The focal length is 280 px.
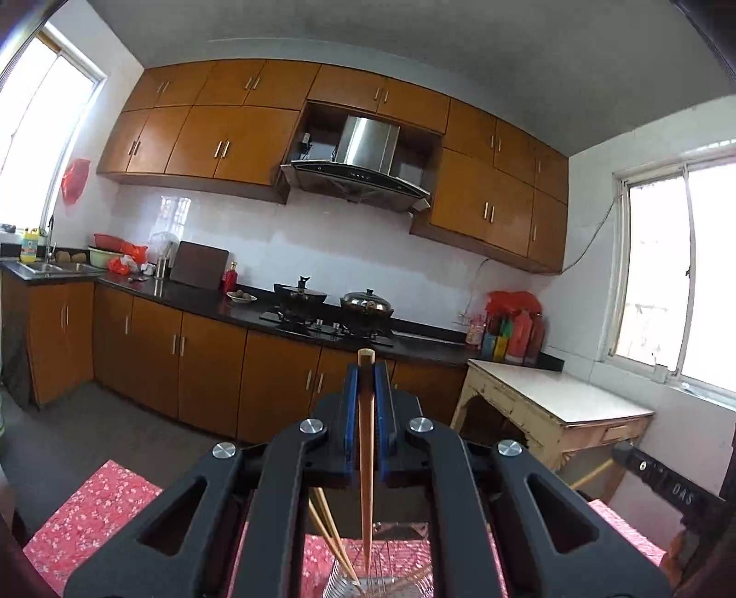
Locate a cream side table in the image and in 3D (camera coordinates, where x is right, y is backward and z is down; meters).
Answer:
[553, 404], at (0.651, -0.791, 0.371)

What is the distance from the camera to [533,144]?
5.300 feet

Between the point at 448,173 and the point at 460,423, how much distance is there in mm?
1435

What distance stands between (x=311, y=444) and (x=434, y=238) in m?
1.910

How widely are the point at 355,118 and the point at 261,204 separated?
2.792 feet

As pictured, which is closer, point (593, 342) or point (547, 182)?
point (593, 342)

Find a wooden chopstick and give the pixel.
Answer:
(365, 460)

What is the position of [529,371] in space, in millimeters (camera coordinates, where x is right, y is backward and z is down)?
(897, -1351, 401)

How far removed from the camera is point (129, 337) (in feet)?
3.885

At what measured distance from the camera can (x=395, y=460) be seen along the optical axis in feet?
0.224

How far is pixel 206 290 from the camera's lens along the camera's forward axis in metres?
1.659

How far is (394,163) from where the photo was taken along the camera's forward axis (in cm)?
187.0

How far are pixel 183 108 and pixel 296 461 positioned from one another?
218.5 centimetres

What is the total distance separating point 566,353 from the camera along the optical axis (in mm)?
1528

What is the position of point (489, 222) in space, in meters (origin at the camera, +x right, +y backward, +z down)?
(0.756, -1.601, -0.470)

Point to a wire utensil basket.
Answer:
(394, 572)

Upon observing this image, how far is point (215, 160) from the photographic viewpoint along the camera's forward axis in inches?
53.82

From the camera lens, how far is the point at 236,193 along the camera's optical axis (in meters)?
1.661

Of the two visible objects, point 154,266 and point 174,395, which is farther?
point 154,266

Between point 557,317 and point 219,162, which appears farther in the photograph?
point 557,317
